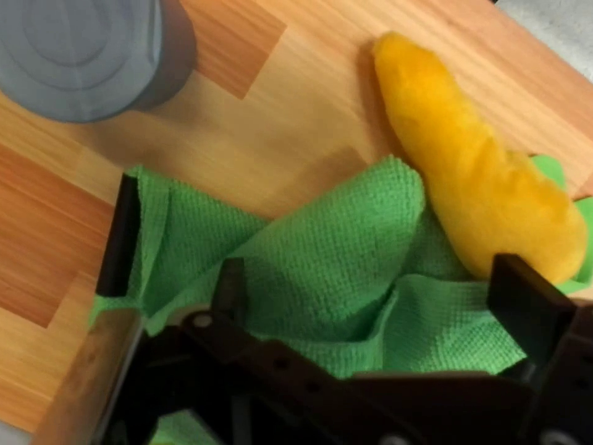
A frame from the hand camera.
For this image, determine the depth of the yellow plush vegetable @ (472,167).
16.6cm

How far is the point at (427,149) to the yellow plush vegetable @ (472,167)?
1.8cm

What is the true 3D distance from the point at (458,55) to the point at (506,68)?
2.1cm

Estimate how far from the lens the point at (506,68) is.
18.1cm

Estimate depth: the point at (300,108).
18.1cm

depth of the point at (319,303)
16.8cm

